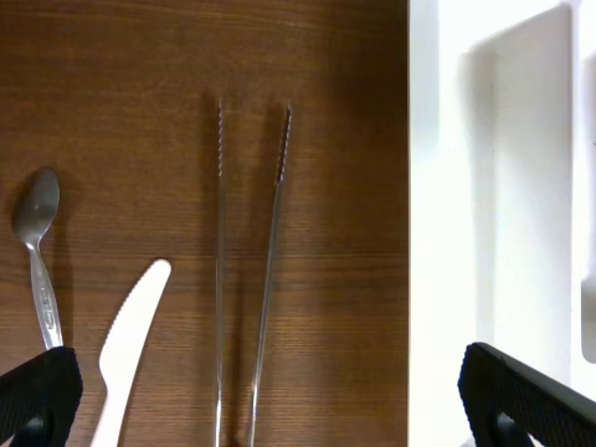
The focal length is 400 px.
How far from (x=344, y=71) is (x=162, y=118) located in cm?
11.7

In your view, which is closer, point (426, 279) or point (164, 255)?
point (426, 279)

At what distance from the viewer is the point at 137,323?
0.764 feet

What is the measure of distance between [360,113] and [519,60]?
0.318ft

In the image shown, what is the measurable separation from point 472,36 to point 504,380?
0.765 feet

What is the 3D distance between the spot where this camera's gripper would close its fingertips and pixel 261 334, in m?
0.154

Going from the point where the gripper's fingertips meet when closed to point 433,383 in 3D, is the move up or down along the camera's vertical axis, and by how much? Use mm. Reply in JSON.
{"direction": "down", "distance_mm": 46}

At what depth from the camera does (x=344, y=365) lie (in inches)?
9.92

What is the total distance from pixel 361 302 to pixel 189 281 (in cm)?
10.7

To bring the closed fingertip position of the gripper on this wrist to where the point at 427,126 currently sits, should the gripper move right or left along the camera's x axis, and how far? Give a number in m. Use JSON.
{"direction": "right", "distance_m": 0.073}

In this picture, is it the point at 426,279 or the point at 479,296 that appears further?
the point at 479,296

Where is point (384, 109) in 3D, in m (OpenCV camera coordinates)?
(0.054, -0.072, 0.258)

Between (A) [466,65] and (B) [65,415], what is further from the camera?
(A) [466,65]

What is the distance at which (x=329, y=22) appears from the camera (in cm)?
25.4

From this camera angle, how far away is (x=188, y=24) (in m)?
0.241

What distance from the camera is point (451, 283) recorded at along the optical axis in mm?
263

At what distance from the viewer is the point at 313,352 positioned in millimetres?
249

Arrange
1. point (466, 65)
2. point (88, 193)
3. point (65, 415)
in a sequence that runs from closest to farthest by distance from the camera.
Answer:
point (65, 415)
point (88, 193)
point (466, 65)

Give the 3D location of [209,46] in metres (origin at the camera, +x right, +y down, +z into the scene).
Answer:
(-0.054, -0.108, 0.242)

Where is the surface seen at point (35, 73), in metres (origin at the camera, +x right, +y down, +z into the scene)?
(-0.155, -0.088, 0.227)

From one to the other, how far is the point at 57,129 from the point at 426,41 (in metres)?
0.212

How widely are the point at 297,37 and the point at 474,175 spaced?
14.3 centimetres

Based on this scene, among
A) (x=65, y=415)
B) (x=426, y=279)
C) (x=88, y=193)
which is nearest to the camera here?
(x=65, y=415)

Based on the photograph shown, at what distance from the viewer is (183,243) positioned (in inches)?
9.38

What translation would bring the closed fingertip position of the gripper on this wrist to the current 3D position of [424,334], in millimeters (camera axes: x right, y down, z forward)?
(70, 22, 110)

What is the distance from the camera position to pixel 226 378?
0.241m

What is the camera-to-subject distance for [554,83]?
8.99 inches
